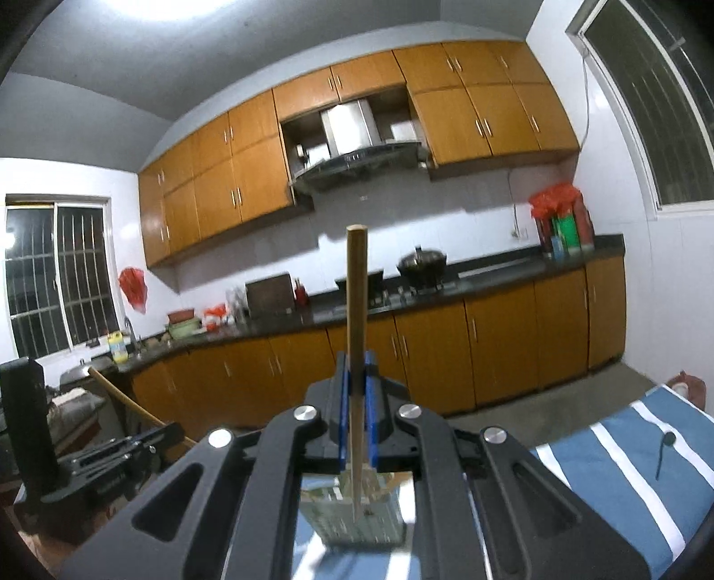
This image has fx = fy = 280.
Tell me how far into the scene the point at [278, 196] sits, measured from the camera. Use feet. Just the number.
5.5

From the camera's point of view, is the point at [159, 285] or the point at [179, 210] farther away?
point at [159, 285]

Find the depth of the point at [509, 328]. Use feet. Just the number.
4.3

In terms of distance from the camera, does the point at [558, 317] exceed the point at [329, 255]?
no

depth of the point at [155, 305]
Use feet. Just the number.
6.8

